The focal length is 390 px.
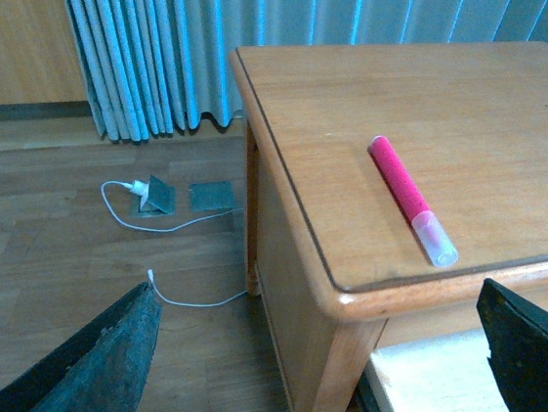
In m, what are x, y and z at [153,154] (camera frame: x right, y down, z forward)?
(-0.396, -0.170, 1.291)

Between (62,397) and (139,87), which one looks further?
(139,87)

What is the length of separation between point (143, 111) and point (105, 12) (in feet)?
1.04

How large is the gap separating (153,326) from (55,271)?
3.059 feet

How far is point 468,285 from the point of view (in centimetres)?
24.3

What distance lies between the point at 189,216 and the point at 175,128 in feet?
1.61

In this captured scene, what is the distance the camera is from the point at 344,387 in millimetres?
338

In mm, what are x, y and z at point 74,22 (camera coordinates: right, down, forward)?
(-531, -489, 1051)

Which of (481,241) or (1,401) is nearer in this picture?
(1,401)

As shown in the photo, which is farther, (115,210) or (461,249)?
(115,210)

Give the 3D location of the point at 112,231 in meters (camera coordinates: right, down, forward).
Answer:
(-0.415, 0.066, 1.000)

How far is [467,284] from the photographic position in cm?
24.3

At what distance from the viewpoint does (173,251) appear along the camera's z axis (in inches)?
37.79

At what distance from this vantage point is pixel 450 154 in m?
0.36

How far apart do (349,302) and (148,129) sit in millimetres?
1255

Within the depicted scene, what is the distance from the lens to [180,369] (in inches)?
28.59

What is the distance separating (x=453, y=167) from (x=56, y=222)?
1.00m

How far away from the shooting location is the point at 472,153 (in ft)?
1.18

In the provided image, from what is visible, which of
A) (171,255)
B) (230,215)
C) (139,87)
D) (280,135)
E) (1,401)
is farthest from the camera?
(139,87)

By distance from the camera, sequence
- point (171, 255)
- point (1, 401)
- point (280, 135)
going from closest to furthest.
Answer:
point (1, 401) → point (280, 135) → point (171, 255)

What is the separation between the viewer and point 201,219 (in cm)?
105.5

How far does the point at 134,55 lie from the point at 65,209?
1.606ft

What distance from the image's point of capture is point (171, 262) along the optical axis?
36.66 inches
